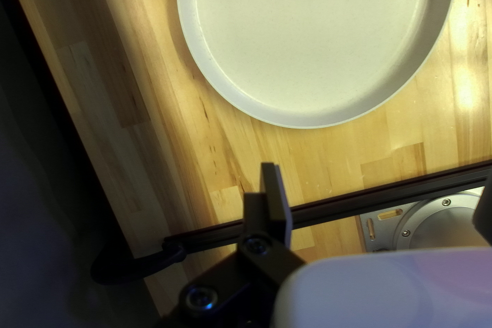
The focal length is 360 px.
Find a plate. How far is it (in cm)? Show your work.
Position in the image: (308, 51)
Opposite edges: (193, 57), (427, 57)
Span in the image = 427 − 193 = 234 px
Actual span ≈ 22.4 cm
Distance from the camera = focal length × actual span / span in the image = 360 × 22.4 / 234 = 34.5 cm
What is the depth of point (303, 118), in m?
0.38
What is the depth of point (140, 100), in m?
0.39
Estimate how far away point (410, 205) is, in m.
0.42
